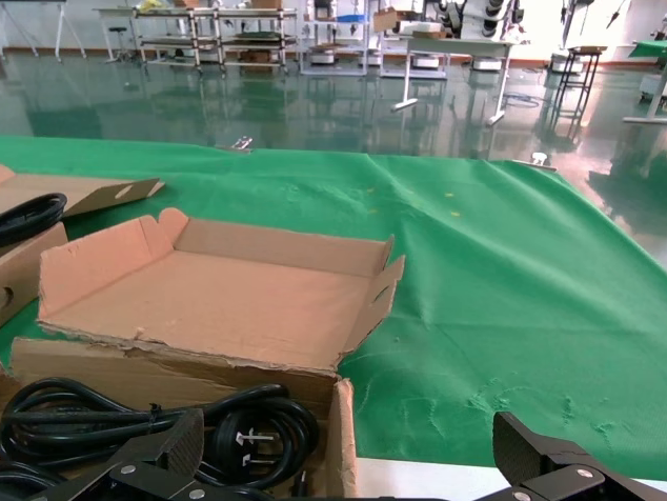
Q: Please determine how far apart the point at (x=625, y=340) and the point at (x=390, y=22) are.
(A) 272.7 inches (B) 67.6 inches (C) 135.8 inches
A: C
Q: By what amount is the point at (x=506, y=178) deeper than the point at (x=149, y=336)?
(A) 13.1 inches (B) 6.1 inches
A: A
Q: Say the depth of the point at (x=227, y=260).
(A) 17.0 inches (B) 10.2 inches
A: A
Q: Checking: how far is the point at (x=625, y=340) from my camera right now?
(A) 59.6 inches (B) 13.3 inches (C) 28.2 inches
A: B
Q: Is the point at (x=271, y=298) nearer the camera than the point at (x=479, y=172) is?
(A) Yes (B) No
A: A
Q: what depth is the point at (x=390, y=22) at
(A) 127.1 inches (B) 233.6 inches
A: A
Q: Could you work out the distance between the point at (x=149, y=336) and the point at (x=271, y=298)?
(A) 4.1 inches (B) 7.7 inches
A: A
